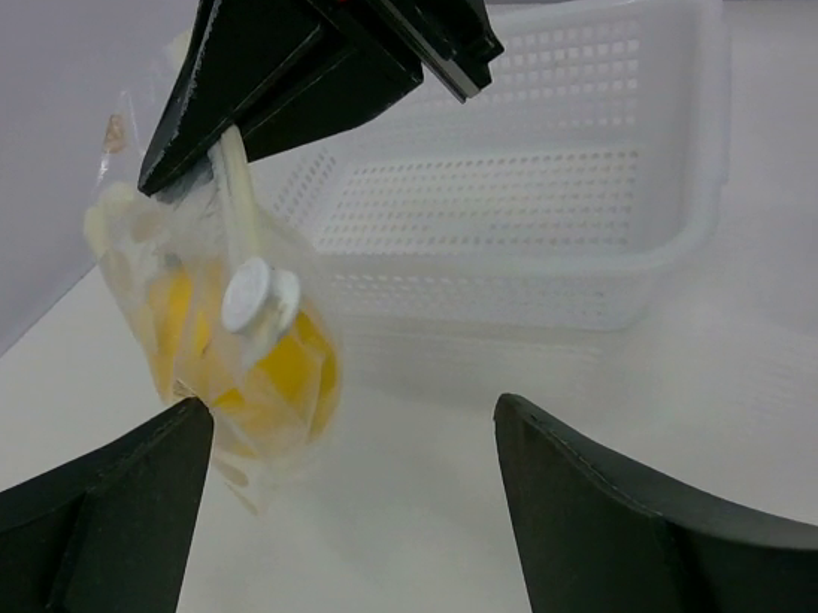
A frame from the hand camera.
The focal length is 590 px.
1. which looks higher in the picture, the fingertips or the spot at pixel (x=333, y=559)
The fingertips.
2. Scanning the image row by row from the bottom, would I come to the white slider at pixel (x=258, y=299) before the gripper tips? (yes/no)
No.
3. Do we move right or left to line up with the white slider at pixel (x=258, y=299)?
Left.
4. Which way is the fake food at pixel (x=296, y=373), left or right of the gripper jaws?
Left.
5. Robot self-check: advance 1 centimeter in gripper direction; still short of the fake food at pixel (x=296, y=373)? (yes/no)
Yes.
